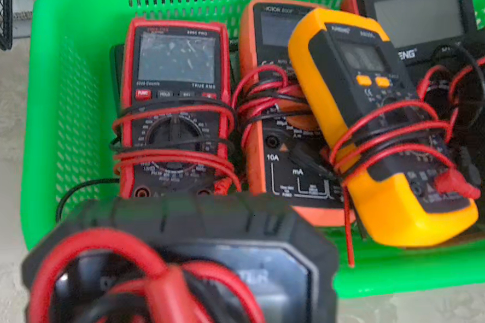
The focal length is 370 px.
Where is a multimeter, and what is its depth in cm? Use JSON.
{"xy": [410, 191], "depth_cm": 17.9}
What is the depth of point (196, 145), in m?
0.24
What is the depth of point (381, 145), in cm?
18.4
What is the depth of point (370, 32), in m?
0.23
